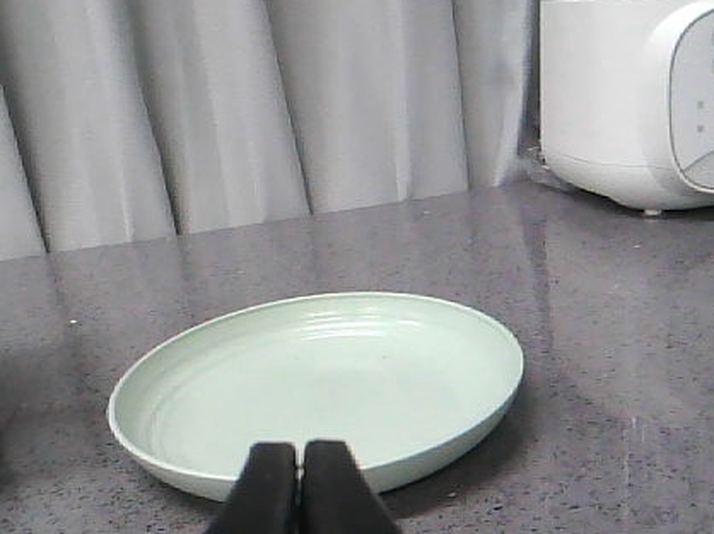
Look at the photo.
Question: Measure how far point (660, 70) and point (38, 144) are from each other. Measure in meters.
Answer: about 0.528 meters

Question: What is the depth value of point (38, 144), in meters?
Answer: about 0.771 meters

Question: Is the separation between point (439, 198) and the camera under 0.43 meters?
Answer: no

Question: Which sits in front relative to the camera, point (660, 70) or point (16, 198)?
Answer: point (660, 70)

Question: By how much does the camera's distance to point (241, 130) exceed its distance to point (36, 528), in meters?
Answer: about 0.433 meters

